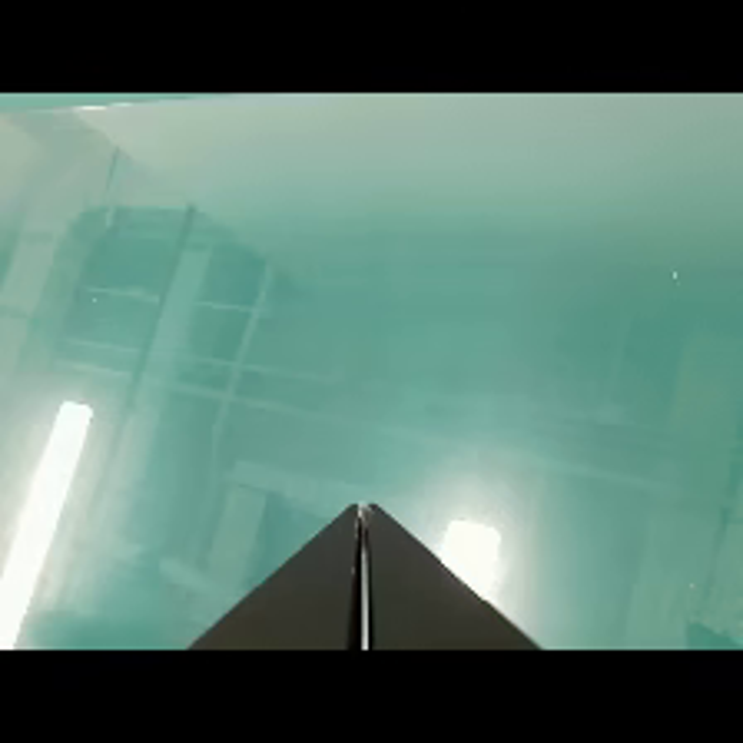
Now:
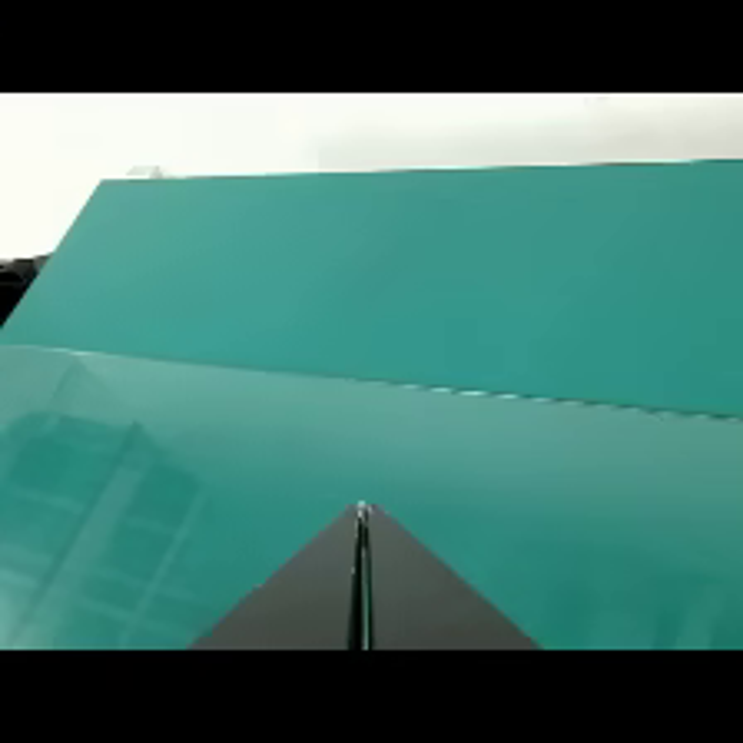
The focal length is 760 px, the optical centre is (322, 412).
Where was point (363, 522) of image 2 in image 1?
on the gripper
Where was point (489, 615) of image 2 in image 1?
on the gripper
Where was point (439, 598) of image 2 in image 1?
on the gripper
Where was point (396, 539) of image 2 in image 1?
on the gripper
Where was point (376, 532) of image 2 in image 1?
on the gripper
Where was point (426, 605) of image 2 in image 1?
on the gripper
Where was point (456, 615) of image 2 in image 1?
on the gripper
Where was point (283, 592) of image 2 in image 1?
on the gripper
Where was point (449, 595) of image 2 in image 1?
on the gripper
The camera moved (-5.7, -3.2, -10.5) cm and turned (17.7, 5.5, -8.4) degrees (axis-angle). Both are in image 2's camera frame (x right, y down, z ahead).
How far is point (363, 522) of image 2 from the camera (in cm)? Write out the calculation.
Match in image 1: it moves with the camera, so can't triangulate
Estimated depth ≈ 16.1 cm
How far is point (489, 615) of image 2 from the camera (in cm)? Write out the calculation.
Match in image 1: it moves with the camera, so can't triangulate
Estimated depth ≈ 11.5 cm
